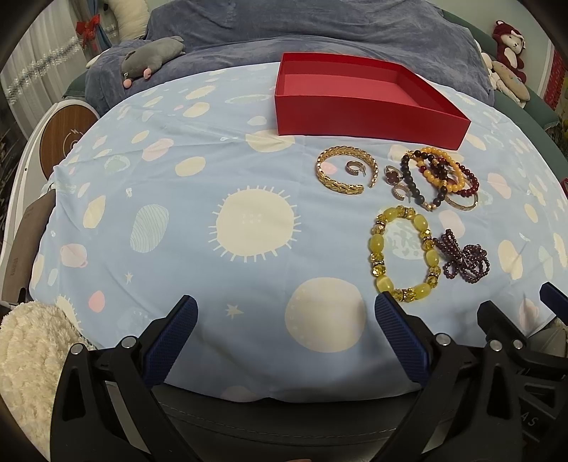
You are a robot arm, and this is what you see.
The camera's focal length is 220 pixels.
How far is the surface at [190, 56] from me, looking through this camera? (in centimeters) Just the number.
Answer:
78.1
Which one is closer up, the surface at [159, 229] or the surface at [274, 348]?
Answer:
surface at [274, 348]
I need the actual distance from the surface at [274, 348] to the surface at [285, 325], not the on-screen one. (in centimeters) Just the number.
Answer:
1.6
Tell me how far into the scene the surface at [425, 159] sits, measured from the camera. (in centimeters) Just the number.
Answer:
18.9
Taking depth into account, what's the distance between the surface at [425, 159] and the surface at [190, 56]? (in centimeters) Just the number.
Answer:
119.9
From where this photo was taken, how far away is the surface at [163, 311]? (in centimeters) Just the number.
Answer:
12.8
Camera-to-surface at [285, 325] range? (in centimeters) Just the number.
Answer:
12.3
